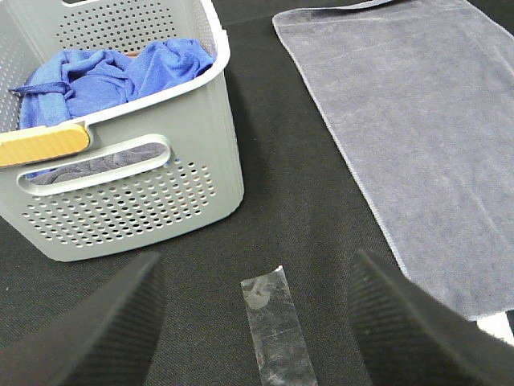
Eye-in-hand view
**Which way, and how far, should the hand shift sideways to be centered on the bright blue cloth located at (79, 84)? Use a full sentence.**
The horizontal offset in the image from the tool tip to the bright blue cloth located at (79, 84) is 21 cm left.

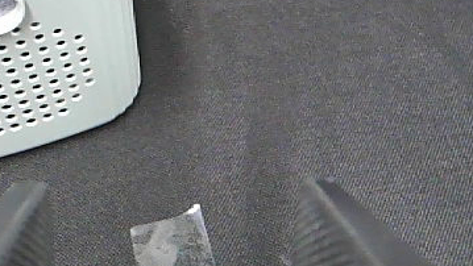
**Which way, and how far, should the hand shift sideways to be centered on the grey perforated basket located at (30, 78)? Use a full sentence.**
The horizontal offset in the image from the tool tip to the grey perforated basket located at (30, 78) is 8 cm left.

